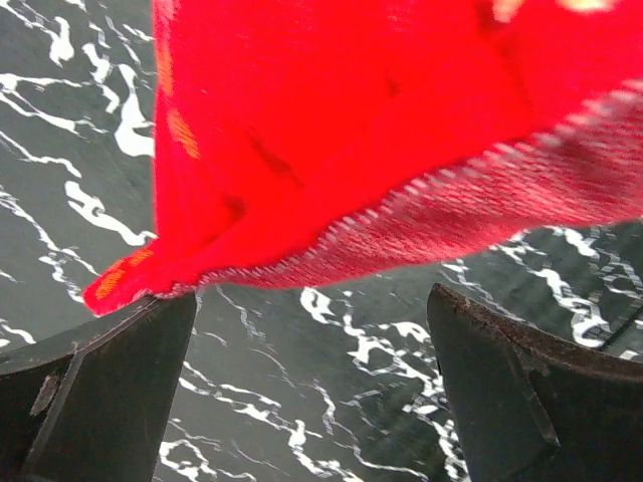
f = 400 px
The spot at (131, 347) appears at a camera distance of 9.9 centimetres.
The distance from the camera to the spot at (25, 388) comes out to 6.3 centimetres.
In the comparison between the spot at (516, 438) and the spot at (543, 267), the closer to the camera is the spot at (516, 438).
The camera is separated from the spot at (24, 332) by 23.9 centimetres.
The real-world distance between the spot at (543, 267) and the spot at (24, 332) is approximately 35.5 centimetres.
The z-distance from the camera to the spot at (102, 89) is 21.7 centimetres.
